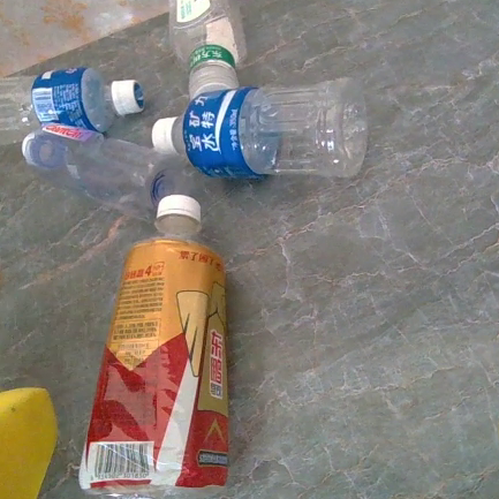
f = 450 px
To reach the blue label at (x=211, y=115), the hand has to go left.
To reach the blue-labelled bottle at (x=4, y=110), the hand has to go left.
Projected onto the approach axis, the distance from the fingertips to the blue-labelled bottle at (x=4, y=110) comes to 0.35 m.
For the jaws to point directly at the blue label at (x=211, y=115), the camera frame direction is up.
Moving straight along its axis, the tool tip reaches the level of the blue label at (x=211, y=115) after 0.24 m.
